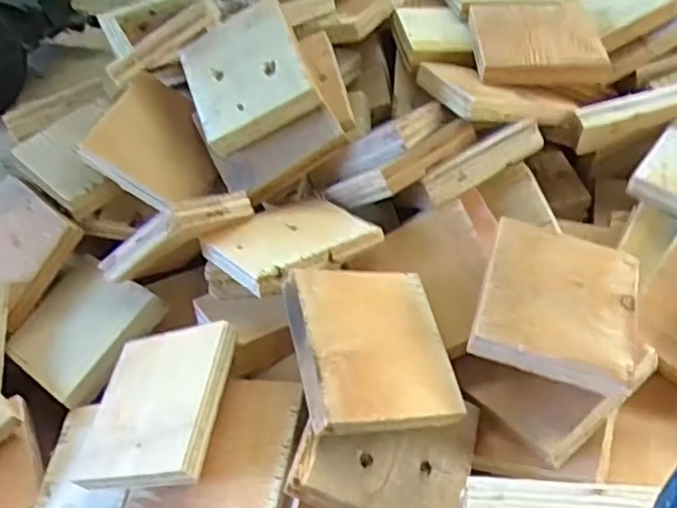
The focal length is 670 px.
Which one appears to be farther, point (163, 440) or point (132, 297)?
point (132, 297)

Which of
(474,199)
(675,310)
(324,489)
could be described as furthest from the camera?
(474,199)

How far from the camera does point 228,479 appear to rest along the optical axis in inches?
13.63

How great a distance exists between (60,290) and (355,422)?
0.904 feet

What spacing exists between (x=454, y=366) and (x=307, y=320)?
0.320 ft

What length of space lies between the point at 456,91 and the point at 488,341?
0.197 metres

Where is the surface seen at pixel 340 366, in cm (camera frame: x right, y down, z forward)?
(0.1, 5.8, 34.6)

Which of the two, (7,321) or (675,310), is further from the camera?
(7,321)

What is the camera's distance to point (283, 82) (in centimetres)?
46.0

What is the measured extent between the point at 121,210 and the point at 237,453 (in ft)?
0.767

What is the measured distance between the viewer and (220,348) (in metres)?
0.374

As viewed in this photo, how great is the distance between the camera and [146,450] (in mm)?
354

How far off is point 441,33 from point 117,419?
37.7cm

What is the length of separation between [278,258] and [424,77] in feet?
0.669

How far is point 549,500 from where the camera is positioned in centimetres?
29.1

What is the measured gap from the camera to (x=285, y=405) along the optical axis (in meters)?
0.370

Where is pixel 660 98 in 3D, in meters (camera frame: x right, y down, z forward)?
(0.226, -0.109, 0.473)

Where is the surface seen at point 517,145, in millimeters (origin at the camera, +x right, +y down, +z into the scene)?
(120, -73, 450)

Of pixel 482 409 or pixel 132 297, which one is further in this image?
pixel 132 297

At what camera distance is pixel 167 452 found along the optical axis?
34.3 centimetres

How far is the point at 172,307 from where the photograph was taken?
464mm

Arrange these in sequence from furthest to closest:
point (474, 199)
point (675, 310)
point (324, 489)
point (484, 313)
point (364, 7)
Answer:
point (364, 7) → point (474, 199) → point (675, 310) → point (484, 313) → point (324, 489)

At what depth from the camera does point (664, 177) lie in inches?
17.00
